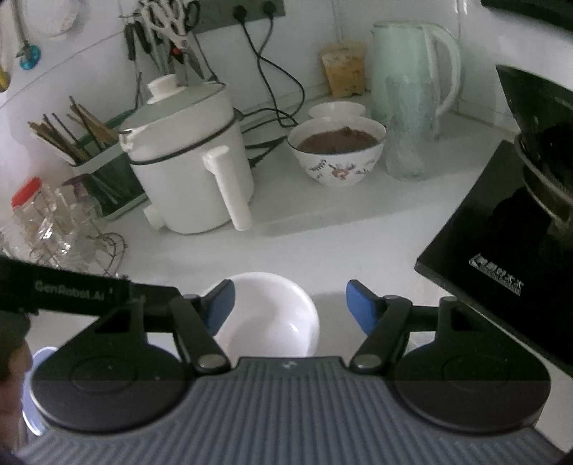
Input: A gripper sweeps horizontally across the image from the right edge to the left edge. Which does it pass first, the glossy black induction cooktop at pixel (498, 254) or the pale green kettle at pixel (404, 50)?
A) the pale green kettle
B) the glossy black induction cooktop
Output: B
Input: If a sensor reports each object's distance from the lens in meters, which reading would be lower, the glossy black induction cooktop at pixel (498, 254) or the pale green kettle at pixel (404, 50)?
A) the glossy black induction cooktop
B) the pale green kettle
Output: A
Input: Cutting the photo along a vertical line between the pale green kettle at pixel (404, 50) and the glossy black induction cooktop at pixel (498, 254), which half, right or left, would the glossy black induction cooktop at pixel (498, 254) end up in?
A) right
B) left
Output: A
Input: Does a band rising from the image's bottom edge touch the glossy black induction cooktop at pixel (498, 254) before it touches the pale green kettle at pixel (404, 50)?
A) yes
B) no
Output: A
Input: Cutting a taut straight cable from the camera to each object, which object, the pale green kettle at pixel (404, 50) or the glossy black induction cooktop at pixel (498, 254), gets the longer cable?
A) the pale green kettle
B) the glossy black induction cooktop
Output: A
